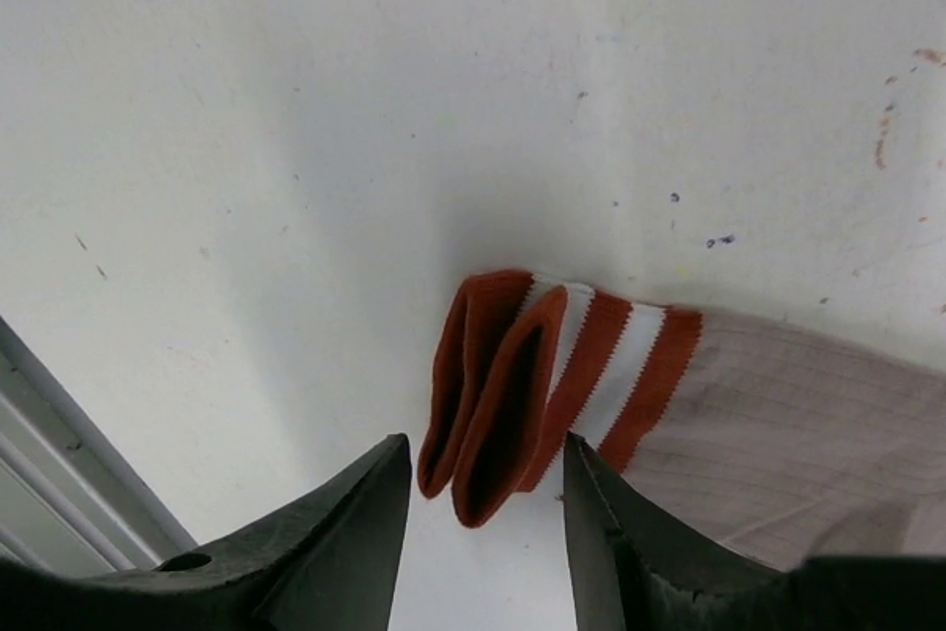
Centering the tool tip on the ribbed taupe fabric seen at (x=800, y=444) calls for a sideways translation of 3.6 inches to the right.
The ribbed taupe fabric seen at (x=800, y=444) appears at a camera distance of 7.1 inches.
